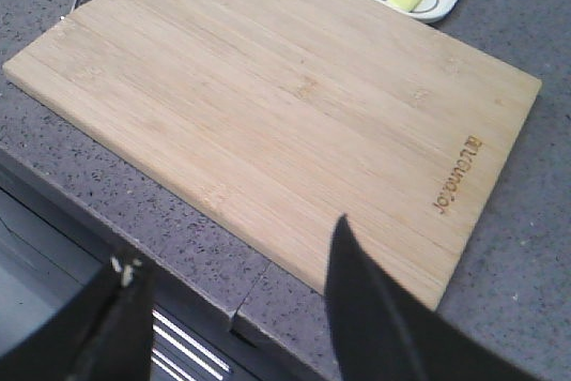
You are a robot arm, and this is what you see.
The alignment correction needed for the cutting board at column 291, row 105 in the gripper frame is 0.04 m to the right and 0.04 m down.
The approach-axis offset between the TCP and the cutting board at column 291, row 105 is 0.26 m.
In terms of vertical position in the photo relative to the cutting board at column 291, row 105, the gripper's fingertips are further down.
